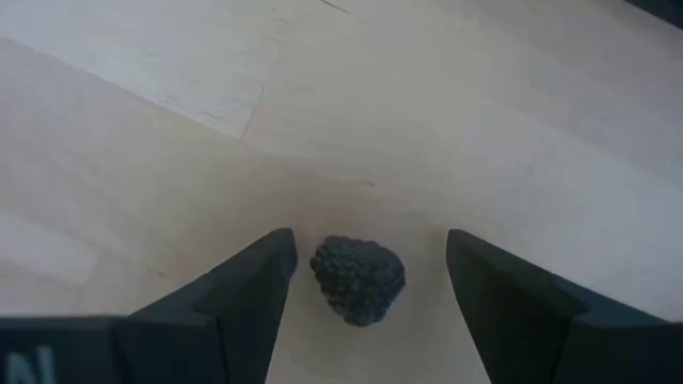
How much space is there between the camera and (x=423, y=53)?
0.124m

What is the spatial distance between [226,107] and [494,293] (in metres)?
0.100

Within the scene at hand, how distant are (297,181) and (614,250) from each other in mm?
112

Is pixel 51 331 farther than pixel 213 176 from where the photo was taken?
No

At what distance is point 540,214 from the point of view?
12.0cm

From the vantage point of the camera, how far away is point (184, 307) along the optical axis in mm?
59

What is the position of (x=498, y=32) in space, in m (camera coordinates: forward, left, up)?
(0.126, -0.056, 0.058)

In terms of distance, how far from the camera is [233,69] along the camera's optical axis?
0.397 ft

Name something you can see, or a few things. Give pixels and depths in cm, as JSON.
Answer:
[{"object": "dark bumpy berry", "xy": [358, 280], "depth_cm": 10.1}]

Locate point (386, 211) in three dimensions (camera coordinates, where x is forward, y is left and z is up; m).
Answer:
(0.118, -0.015, -0.006)

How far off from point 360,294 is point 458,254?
3.0 centimetres

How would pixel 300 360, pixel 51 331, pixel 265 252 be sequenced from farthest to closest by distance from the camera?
pixel 300 360 → pixel 265 252 → pixel 51 331

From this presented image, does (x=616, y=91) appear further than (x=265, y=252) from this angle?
Yes

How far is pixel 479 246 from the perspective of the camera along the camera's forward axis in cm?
9.1

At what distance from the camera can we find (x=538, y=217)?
12.0 cm

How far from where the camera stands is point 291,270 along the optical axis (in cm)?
10.5

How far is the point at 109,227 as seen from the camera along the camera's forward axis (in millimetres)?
115

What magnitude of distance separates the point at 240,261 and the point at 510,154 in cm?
9.7
